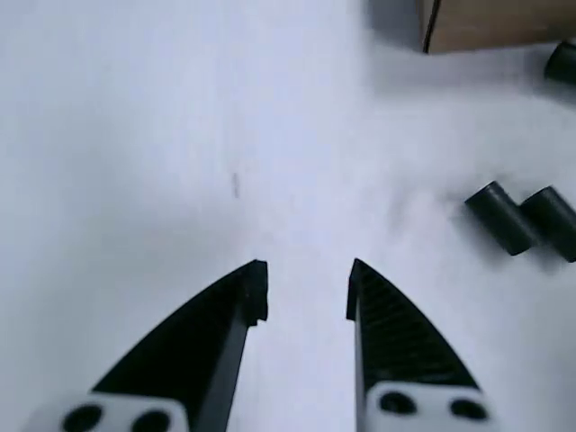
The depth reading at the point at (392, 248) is 209 mm.
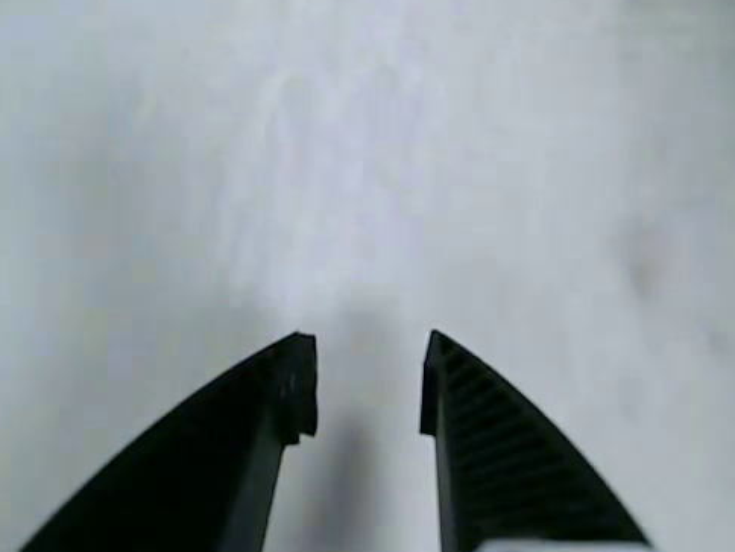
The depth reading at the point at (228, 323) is 163 mm.
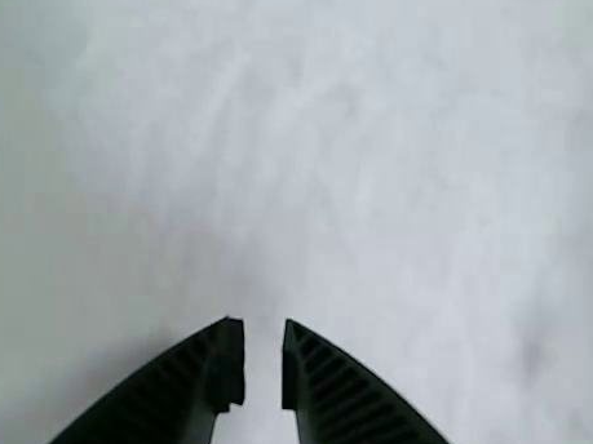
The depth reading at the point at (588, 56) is 148 mm.
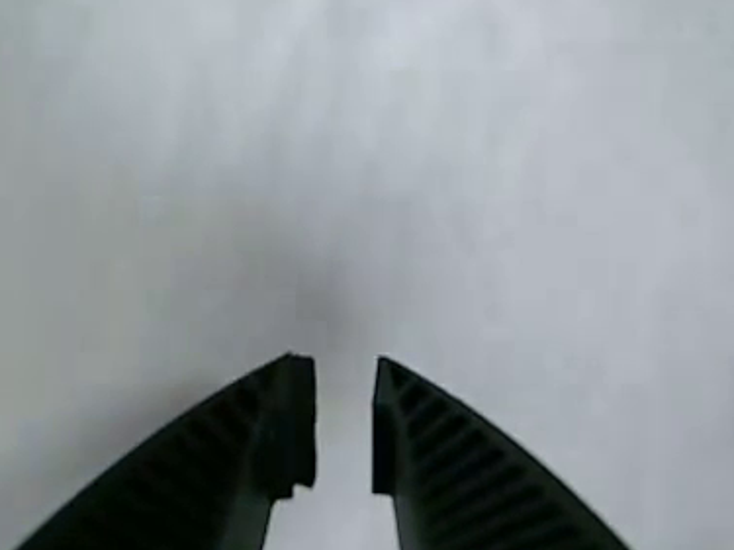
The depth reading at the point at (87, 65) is 149 mm.
